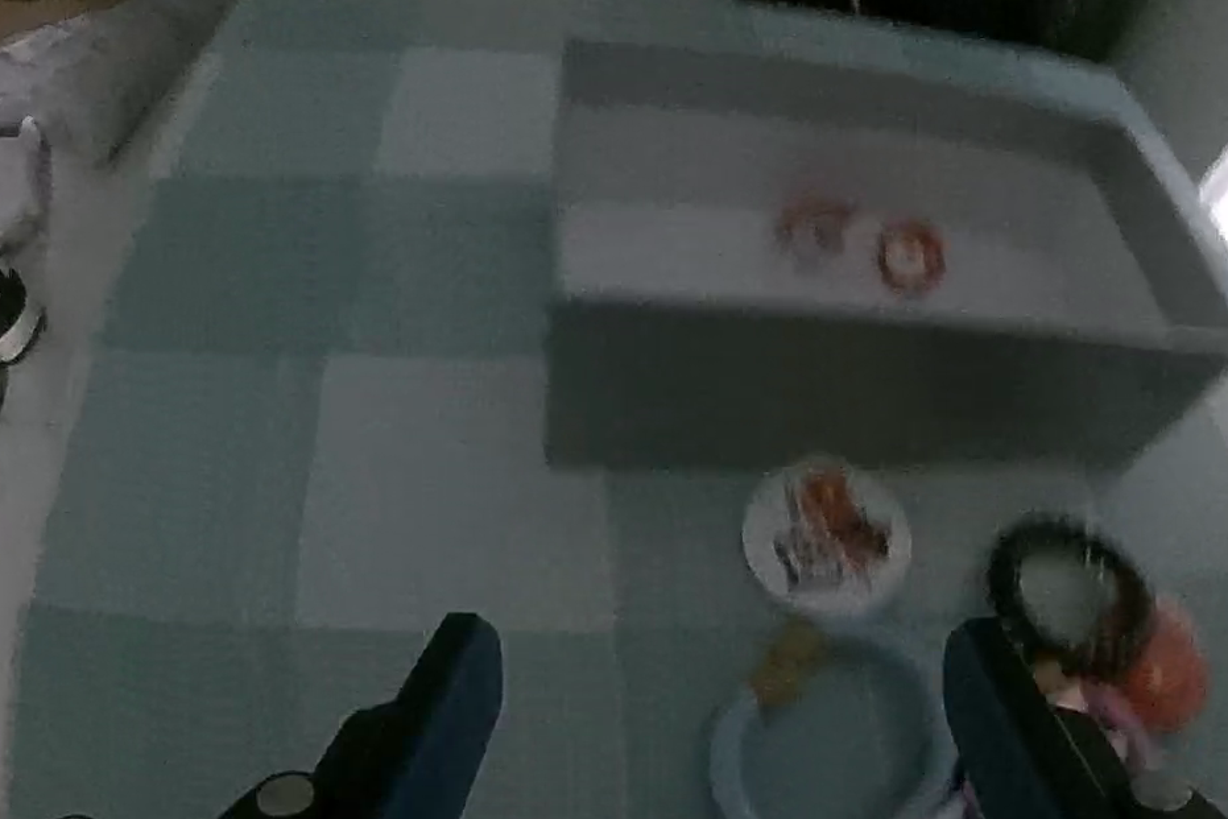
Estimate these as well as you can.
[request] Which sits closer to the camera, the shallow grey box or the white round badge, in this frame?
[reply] the shallow grey box
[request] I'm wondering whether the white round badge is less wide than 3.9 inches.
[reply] yes
